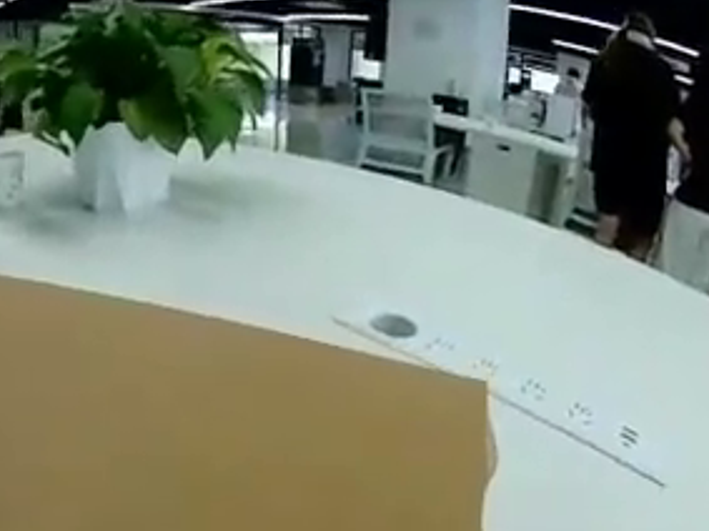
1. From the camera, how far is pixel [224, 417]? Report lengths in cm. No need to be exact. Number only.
15
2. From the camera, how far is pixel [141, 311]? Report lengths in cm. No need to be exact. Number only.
20
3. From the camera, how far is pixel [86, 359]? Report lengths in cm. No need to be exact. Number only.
17
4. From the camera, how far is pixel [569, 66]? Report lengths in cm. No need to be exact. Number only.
599
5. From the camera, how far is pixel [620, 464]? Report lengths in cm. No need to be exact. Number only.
32
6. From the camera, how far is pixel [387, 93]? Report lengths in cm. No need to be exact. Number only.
325
